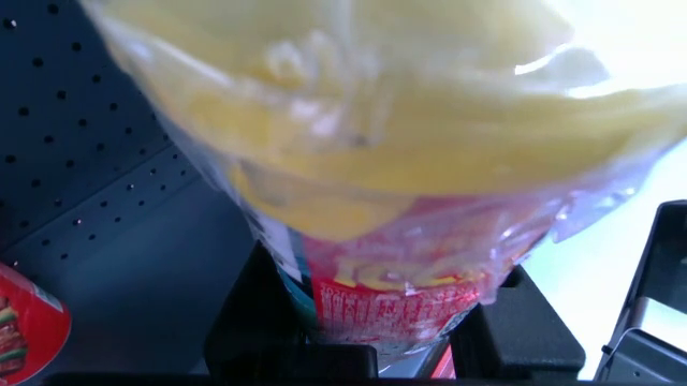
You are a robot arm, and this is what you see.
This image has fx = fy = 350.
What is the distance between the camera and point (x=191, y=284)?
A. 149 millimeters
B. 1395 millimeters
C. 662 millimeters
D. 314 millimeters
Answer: D
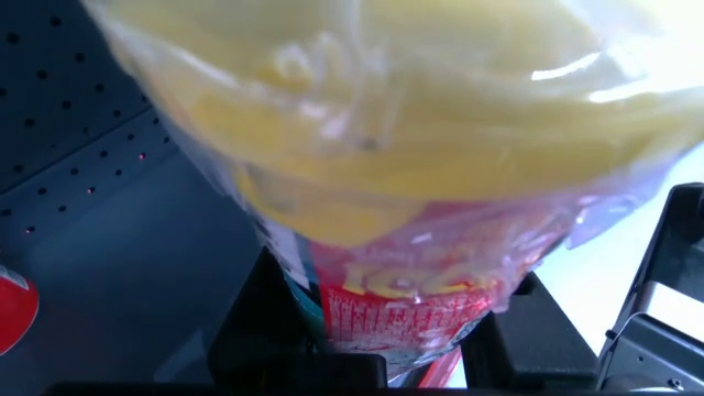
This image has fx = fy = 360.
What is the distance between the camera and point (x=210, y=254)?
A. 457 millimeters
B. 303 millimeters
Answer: B
